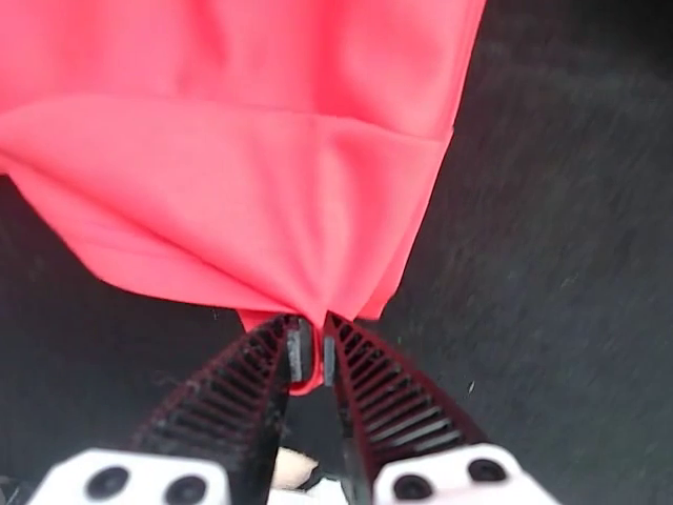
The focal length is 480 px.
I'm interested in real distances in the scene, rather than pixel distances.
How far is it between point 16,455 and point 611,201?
305 millimetres

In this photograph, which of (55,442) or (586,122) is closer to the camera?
(586,122)

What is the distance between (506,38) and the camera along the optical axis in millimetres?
161

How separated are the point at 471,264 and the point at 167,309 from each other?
131mm

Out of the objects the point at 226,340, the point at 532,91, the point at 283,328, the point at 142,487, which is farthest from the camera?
the point at 226,340

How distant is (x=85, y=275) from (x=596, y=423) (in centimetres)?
24.3

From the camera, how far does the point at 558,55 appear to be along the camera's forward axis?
0.162m

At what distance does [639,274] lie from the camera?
0.635ft

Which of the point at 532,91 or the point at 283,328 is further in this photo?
the point at 532,91

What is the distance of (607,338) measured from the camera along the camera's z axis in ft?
0.681

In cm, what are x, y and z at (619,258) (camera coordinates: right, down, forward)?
(11.5, 0.5, 19.1)

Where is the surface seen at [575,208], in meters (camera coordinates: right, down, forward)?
(0.094, -0.014, 0.184)

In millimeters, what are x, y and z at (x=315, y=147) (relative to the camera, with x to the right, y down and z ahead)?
(-5, -32, 156)

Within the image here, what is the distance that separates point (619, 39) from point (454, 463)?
15.3cm

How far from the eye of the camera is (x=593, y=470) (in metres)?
0.241

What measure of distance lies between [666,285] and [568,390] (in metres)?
0.063

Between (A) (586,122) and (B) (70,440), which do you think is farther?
(B) (70,440)

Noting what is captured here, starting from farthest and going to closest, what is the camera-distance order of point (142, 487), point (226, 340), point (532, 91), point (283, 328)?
1. point (226, 340)
2. point (532, 91)
3. point (283, 328)
4. point (142, 487)

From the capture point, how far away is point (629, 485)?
24.4 cm

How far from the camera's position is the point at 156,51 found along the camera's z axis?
153 millimetres

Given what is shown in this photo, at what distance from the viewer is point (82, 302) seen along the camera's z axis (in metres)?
0.210

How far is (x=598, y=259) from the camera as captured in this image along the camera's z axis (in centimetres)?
19.2

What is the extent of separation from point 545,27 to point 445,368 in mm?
143
